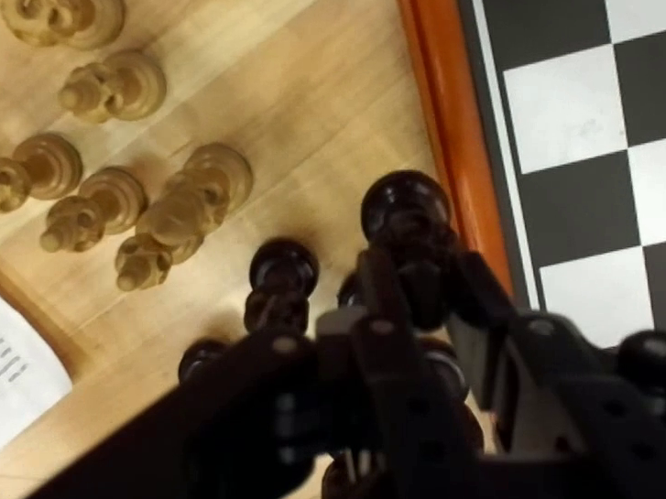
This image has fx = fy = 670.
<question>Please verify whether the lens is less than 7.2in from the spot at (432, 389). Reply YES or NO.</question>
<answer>YES</answer>
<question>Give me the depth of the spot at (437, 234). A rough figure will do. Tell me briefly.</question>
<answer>Roughly 7in from the viewpoint.</answer>
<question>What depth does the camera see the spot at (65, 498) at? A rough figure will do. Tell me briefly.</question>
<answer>It's about 3in away.</answer>
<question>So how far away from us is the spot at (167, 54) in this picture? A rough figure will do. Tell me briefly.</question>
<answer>11in.</answer>
